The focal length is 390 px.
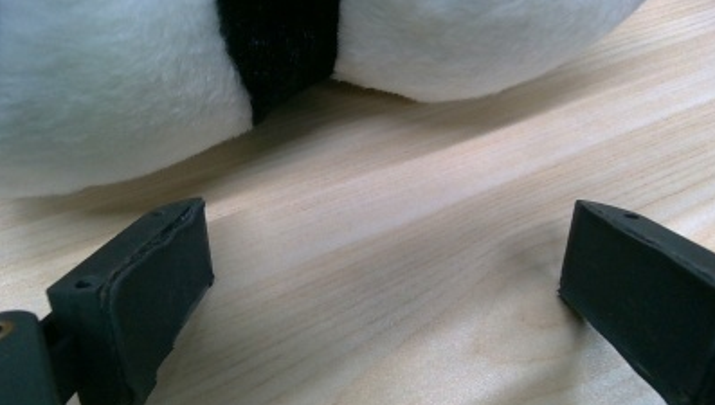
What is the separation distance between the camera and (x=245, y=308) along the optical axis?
0.098 meters

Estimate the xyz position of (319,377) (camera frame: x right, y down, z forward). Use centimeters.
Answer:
(-0.9, 4.0, 9.1)

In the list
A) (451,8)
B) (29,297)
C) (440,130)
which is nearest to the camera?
(451,8)

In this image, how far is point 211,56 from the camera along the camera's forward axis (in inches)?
2.75

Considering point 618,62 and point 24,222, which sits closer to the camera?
point 24,222

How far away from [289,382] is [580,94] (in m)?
0.132

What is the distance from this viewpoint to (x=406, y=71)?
0.096 metres

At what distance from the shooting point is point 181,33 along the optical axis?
0.208ft

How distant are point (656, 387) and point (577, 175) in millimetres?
68

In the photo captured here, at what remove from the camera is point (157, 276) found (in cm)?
6.9

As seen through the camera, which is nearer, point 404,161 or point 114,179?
point 114,179

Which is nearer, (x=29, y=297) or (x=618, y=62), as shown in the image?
(x=29, y=297)

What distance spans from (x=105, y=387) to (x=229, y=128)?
56mm

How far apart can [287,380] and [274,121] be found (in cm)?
7.9

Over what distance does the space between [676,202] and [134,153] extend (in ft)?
0.476

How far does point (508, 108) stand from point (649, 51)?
0.223ft

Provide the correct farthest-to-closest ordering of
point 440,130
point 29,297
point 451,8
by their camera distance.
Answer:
point 440,130
point 29,297
point 451,8

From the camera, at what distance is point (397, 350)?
0.308 feet

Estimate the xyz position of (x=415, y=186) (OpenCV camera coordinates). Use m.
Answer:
(0.017, -0.005, 0.117)

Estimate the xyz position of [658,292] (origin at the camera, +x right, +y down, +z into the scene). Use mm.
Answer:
(51, 15, 67)

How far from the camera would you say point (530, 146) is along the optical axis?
0.410ft

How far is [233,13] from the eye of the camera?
68 millimetres

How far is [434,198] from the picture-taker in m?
0.115
